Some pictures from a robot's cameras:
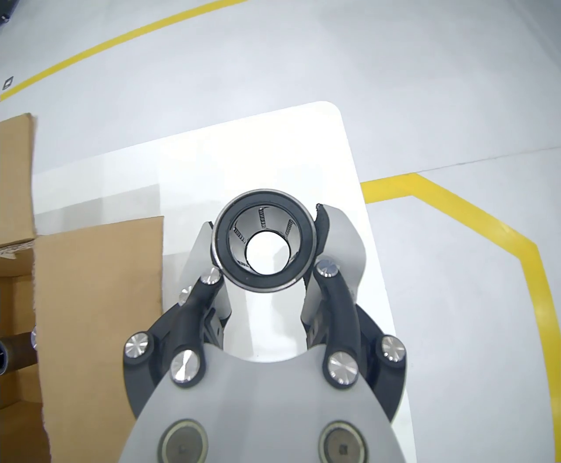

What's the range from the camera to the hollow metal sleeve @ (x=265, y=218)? About 11.5cm.
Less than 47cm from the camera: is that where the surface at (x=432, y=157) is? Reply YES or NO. NO.
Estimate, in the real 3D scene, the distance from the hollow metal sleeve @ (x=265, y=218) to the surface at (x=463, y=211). About 106.0cm.
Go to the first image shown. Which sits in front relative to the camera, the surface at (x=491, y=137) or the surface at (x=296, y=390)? The surface at (x=296, y=390).
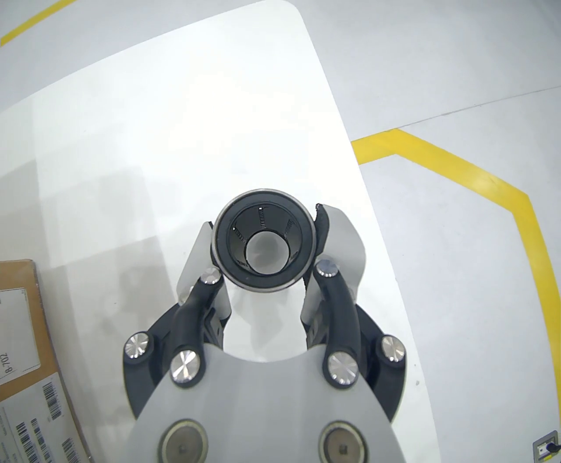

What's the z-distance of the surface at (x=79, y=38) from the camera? About 96.4cm.
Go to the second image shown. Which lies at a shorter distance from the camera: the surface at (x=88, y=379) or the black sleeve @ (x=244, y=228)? The black sleeve @ (x=244, y=228).
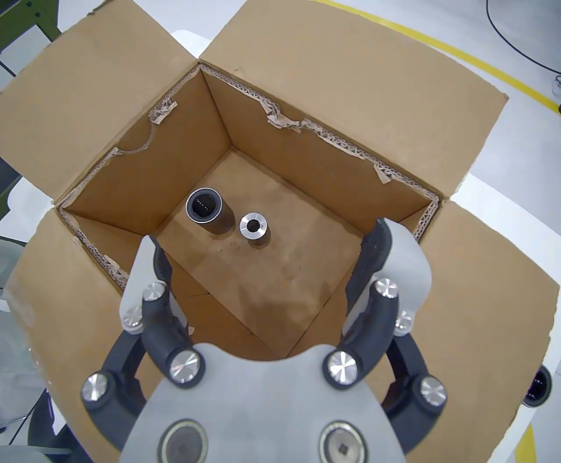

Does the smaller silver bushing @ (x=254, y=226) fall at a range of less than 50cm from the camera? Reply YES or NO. YES.
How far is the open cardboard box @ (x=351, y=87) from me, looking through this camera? About 19.8cm.
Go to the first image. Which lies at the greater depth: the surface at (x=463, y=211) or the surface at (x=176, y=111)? The surface at (x=176, y=111).
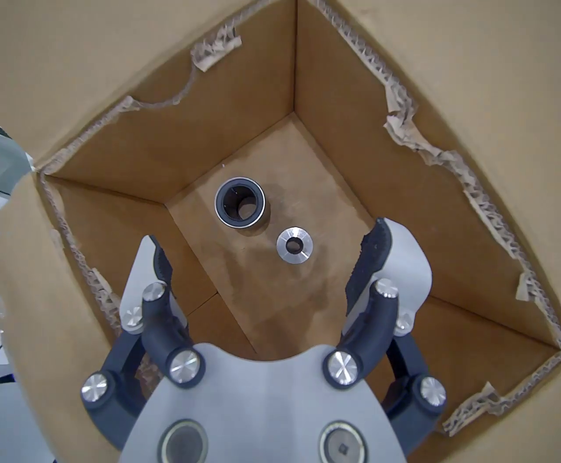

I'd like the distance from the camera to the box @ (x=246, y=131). About 25.2cm.
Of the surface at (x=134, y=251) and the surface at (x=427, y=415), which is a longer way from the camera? The surface at (x=134, y=251).
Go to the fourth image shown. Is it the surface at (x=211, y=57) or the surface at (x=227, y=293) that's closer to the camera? The surface at (x=211, y=57).
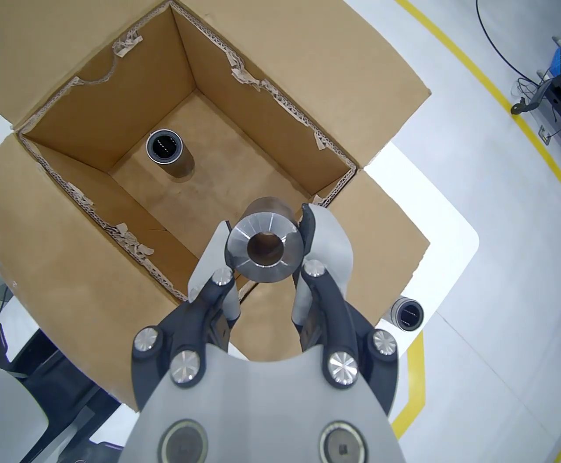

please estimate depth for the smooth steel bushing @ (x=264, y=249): About 10.3cm.
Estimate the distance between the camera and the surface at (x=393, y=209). About 23.0cm.
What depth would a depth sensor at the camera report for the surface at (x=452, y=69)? About 124.2cm.
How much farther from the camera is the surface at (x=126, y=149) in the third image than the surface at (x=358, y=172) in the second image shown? 5.6cm.
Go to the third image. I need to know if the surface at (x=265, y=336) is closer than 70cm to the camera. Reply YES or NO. YES.
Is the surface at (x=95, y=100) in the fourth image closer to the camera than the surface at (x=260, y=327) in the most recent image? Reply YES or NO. YES.
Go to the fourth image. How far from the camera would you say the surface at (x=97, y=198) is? About 17.8cm.
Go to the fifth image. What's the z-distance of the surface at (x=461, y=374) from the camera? About 100.1cm.
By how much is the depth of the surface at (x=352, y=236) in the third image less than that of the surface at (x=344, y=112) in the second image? 51.9cm.
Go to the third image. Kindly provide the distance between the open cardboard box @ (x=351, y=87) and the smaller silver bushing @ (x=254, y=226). About 20.0cm.
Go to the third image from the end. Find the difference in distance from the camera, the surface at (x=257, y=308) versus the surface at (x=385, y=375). About 16.5cm.
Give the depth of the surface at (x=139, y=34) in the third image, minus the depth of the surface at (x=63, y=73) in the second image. -72.6cm.
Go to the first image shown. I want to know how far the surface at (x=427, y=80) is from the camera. About 101.2cm.
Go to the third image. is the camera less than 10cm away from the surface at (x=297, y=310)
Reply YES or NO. NO.
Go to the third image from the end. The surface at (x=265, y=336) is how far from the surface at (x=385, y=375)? About 18.5cm.
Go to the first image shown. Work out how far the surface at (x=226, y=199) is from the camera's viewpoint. About 32.7cm.
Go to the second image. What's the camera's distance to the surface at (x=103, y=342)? About 18.4cm.
